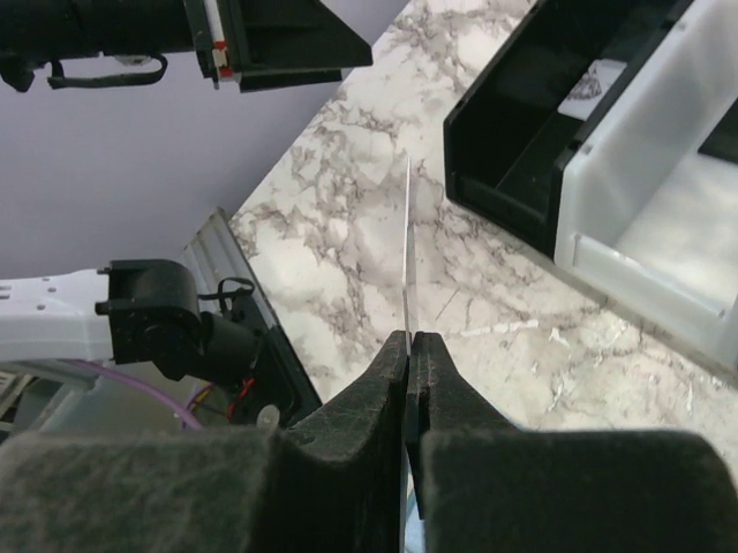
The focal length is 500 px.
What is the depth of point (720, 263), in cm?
29.1
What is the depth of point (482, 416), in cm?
8.3
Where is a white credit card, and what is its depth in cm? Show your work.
Position in the image: (592, 83)
Opposite edges: (570, 115), (612, 60)
Span in the image = sqrt((612 - 570)^2 + (115 - 60)^2) = 69 px
Physical span ≈ 5.5 cm
Distance from the camera = focal length * physical span / span in the image = 500 * 5.5 / 69 = 39.9 cm
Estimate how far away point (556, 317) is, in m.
0.338
